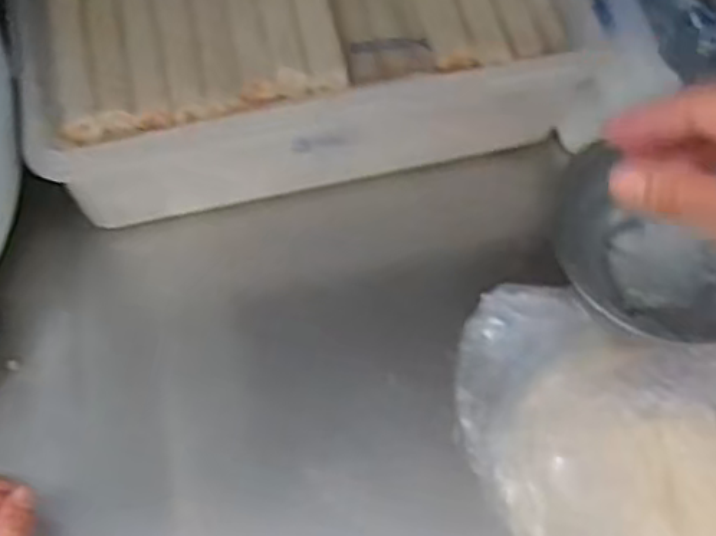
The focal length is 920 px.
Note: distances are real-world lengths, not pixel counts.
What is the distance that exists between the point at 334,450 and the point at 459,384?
85 mm

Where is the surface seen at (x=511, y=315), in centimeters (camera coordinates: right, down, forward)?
(9.4, 2.9, 57.0)

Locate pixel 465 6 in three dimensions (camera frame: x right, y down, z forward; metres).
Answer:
(0.069, -0.168, 0.589)

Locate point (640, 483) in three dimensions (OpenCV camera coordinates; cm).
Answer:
(15.6, 11.9, 52.0)

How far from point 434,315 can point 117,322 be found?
0.203 metres

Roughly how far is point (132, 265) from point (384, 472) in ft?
0.691

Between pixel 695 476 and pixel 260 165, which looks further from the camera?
pixel 260 165

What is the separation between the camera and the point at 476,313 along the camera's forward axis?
572 millimetres

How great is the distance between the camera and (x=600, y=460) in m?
0.518

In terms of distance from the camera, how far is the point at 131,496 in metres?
0.542

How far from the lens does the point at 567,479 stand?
50.6 cm

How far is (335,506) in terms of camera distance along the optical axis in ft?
1.776

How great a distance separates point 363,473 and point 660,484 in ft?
0.548

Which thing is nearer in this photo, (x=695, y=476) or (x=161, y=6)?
(x=695, y=476)

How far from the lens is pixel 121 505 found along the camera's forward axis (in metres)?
0.538

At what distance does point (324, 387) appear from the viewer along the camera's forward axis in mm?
569

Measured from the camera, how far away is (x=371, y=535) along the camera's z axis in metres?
0.533

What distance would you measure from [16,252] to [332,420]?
23.6 centimetres

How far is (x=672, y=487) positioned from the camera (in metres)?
0.523

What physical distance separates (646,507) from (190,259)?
314 mm
